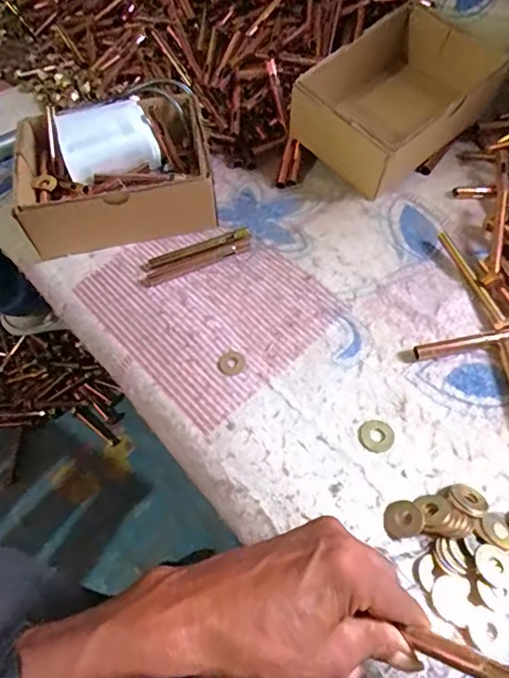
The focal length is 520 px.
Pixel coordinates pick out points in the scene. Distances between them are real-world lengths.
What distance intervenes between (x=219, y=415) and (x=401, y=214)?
0.276 metres

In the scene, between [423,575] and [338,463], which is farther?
[338,463]

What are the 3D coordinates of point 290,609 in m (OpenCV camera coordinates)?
(0.017, 0.125, 0.254)

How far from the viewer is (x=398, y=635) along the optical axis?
0.292m

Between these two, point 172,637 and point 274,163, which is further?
point 274,163

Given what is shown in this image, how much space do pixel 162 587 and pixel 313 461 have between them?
154 mm

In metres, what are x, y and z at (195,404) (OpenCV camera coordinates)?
(-0.047, 0.051, 0.418)

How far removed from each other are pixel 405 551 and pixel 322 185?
1.183ft

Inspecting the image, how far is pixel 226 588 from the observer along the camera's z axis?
0.869 ft

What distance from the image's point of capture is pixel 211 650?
249 millimetres

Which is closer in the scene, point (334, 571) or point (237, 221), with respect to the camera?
point (334, 571)

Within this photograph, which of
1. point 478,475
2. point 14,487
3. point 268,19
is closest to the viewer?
point 478,475

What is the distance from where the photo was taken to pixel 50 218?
0.453m

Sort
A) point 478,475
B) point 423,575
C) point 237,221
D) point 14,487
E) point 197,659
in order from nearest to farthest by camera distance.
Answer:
point 197,659 < point 423,575 < point 478,475 < point 237,221 < point 14,487

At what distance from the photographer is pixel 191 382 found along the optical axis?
0.428 metres

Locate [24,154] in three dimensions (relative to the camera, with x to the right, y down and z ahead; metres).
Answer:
(-0.230, -0.184, 0.493)

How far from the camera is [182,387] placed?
0.427 metres

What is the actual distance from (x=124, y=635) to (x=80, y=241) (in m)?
0.352

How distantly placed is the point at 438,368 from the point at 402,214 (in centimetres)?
17.2

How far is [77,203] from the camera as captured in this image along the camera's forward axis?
0.448 m

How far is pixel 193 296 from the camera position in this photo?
47.1cm

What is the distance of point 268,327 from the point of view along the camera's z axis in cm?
45.6

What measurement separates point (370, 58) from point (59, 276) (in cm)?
40.6
